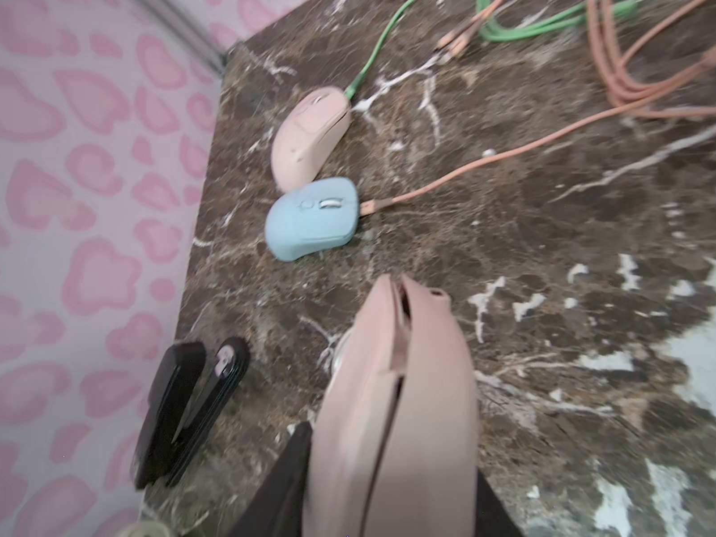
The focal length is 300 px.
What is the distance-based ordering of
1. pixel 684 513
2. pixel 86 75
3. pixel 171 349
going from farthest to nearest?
pixel 86 75 > pixel 171 349 > pixel 684 513

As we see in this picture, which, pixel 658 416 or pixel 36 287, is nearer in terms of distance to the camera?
pixel 658 416

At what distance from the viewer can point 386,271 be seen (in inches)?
9.69

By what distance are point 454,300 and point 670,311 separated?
115 mm

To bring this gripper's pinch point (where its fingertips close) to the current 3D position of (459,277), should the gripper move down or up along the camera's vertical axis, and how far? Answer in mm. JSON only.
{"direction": "up", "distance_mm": 44}

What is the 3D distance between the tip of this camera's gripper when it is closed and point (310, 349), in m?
0.179

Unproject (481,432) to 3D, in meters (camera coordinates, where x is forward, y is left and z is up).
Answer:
(0.184, -0.078, -0.096)

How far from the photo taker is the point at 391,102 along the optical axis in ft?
0.942

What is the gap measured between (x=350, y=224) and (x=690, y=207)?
8.49 inches

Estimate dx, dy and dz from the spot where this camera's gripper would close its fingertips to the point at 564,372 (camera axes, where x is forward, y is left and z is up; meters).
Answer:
(0.073, -0.115, -0.007)

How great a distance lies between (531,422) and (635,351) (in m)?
0.067

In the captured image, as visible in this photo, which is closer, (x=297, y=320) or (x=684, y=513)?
(x=684, y=513)

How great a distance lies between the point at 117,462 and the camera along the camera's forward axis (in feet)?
1.282

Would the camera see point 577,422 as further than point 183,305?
No

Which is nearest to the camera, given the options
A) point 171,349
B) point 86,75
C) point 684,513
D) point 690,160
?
point 684,513

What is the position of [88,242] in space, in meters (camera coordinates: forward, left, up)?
(0.385, 0.324, 0.030)

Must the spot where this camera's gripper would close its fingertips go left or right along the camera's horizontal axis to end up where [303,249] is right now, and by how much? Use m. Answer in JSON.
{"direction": "left", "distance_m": 0.054}

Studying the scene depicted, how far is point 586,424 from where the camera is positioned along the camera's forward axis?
0.520 feet

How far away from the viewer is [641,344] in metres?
0.153

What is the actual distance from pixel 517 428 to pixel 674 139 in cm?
18.5

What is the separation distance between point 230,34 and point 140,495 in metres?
0.644

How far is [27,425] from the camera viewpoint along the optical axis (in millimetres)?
331

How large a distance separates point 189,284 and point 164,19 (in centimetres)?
38.3

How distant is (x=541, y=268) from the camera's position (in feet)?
0.614

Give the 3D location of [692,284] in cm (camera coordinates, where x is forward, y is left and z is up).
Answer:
(14.8, -17.7, -0.8)

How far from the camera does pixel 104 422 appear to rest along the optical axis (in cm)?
38.3

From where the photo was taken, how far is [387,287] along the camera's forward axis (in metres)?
0.079
